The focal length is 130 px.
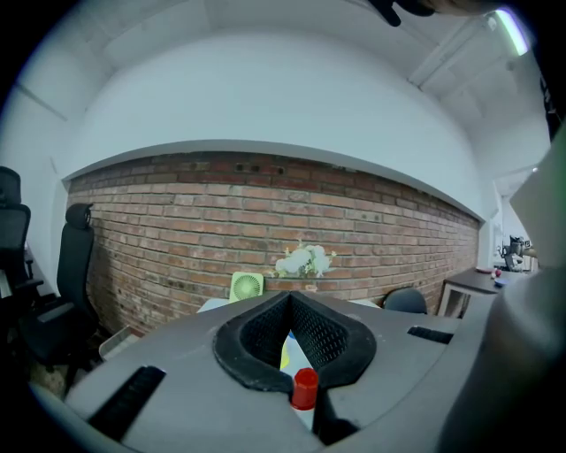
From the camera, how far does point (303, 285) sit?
586mm

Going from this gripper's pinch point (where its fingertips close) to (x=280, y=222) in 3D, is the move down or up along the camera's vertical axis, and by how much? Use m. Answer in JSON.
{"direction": "up", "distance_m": 0.069}

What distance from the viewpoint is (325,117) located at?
1.591ft

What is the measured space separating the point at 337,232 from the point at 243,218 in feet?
1.439

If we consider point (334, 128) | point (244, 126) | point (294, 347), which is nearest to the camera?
point (294, 347)

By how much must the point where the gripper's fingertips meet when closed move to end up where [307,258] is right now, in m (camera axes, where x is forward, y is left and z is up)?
(0.315, -0.058, -0.053)

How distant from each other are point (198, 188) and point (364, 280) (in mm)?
953

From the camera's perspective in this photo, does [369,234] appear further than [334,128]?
Yes

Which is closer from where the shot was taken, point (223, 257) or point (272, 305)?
point (272, 305)

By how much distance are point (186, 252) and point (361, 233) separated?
858 mm

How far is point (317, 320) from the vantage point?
73 millimetres

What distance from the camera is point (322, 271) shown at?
0.409 metres

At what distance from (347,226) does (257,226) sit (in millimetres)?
425

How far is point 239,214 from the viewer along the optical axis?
0.573m

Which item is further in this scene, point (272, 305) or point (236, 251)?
point (236, 251)

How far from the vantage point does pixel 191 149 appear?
1.606 feet

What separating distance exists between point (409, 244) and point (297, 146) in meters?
0.863

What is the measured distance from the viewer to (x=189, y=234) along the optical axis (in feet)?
1.778

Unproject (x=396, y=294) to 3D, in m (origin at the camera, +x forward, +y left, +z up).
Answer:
(0.594, -0.630, -0.393)

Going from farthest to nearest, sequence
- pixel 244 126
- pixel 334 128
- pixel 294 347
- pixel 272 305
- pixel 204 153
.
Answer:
pixel 204 153
pixel 334 128
pixel 244 126
pixel 294 347
pixel 272 305

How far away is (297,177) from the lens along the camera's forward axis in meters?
0.610

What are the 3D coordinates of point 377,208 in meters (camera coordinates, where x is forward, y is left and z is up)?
(0.650, -0.493, 0.097)

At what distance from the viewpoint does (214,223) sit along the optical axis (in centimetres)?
55.9

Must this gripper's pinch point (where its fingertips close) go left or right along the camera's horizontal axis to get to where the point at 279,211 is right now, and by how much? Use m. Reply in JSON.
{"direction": "left", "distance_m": 0.039}

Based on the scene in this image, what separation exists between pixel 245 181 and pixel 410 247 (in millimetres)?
1037

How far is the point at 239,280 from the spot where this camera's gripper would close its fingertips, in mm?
495

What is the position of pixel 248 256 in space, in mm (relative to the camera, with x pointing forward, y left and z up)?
(568, 166, -132)
